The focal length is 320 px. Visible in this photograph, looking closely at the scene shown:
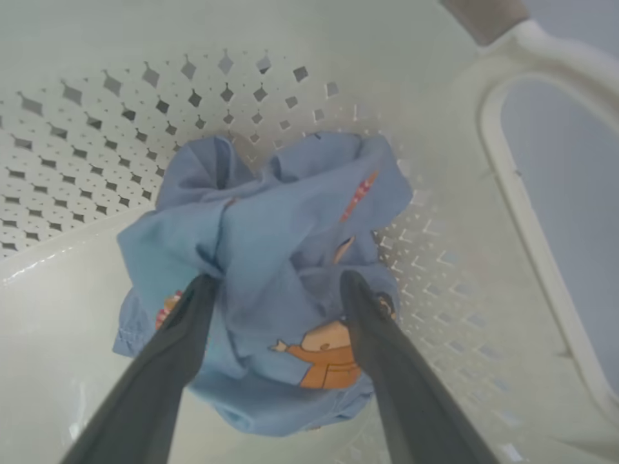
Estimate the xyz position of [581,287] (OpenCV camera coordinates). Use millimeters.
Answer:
(196, 40, 234)

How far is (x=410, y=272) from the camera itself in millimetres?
203

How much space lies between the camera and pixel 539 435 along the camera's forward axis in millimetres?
204

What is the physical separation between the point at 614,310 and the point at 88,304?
1.173ft

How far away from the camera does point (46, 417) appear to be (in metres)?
0.16

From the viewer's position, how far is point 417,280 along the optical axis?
0.659 feet

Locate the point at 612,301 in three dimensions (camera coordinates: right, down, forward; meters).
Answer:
(0.221, 0.051, 0.236)

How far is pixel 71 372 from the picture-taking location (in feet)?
0.56

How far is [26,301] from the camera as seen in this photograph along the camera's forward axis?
0.536 ft

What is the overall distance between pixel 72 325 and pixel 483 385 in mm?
252

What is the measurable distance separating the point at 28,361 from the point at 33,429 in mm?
37

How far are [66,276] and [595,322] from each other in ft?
1.14

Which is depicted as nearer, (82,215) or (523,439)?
(82,215)

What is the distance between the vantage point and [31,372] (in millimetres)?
166

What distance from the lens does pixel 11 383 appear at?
163 millimetres

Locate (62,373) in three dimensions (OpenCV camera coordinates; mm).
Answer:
(-142, 82, 170)

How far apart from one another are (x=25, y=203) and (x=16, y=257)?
0.04m

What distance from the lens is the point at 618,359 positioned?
0.23 meters

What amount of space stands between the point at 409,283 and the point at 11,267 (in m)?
0.22
